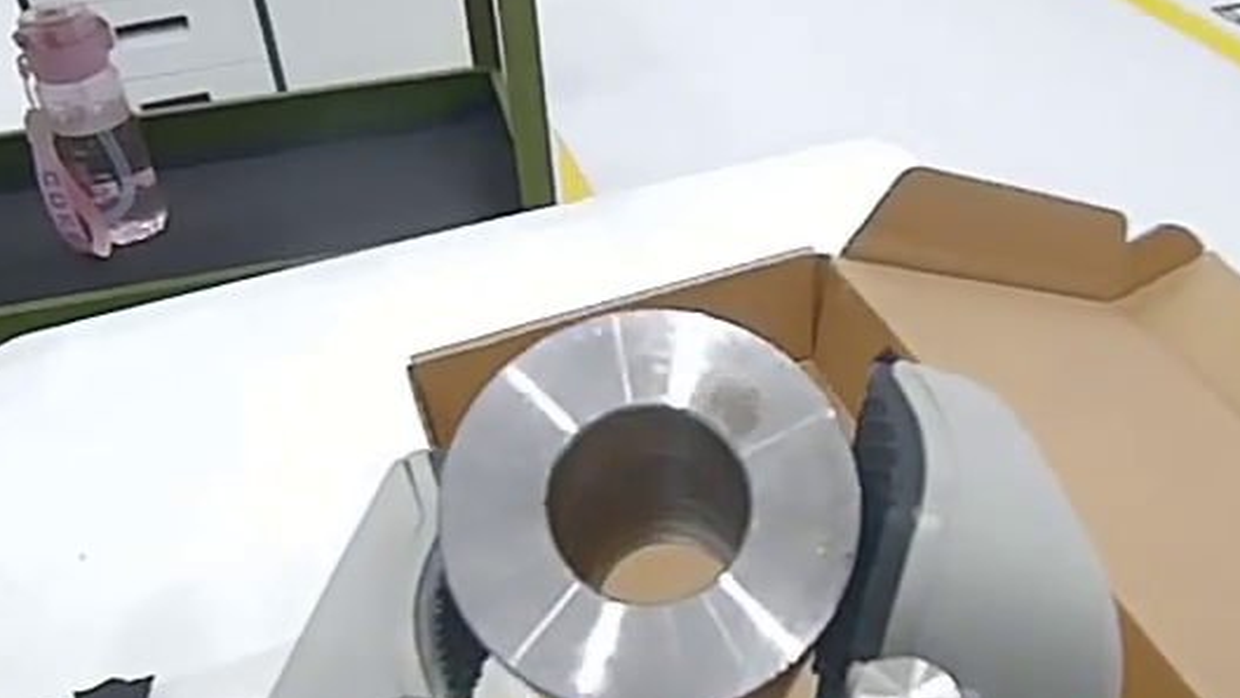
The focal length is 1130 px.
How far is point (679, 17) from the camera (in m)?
2.313
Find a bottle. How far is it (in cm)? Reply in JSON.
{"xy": [90, 146], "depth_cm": 100.4}
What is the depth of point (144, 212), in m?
1.054
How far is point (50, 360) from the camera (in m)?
0.634
